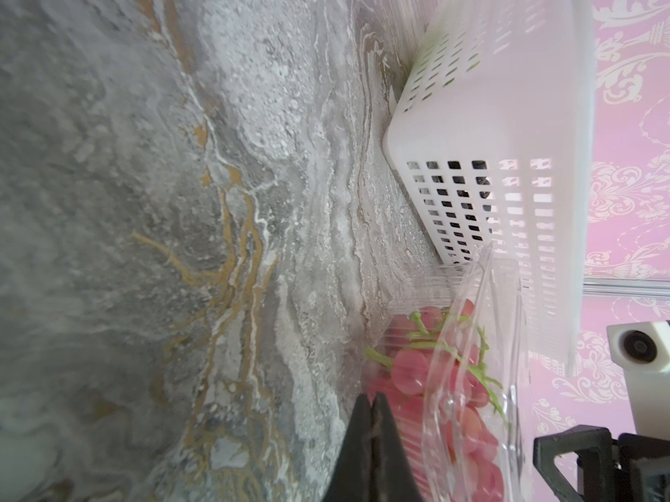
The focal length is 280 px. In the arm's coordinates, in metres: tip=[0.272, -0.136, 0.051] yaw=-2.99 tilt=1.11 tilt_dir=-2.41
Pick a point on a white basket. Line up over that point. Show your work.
White basket: at (488, 140)
Where the gripper would land: (287, 380)
Gap right in the picture ≈ 0.059 m
Gap up in the picture ≈ 0.098 m
Picture right, in the arm's axes = (cos(yaw), sin(yaw)) = (cos(-2.99), sin(-2.99)) = (-0.989, -0.151)
Picture up, in the arm's axes = (-sin(yaw), cos(yaw)) = (0.151, -0.989)
Move = gap right × picture right + gap up × picture up = 0.059 × (-0.989, -0.151) + 0.098 × (0.151, -0.989) = (-0.044, -0.106) m
Goal = tip + move = (0.272, -0.136) + (-0.044, -0.106) = (0.228, -0.242) m
Distance to move = √((-0.044)² + (-0.106)²) = 0.115 m
Lined up to begin with (within 0.02 m)? 0.115 ≥ 0.02, so no
